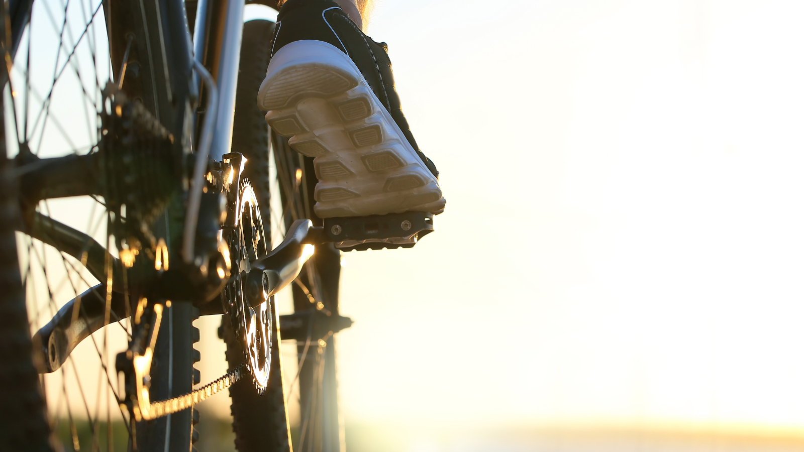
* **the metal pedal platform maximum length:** 102 mm.
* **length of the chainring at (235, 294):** 169 mm.
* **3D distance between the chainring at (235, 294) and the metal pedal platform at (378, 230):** 239 mm.
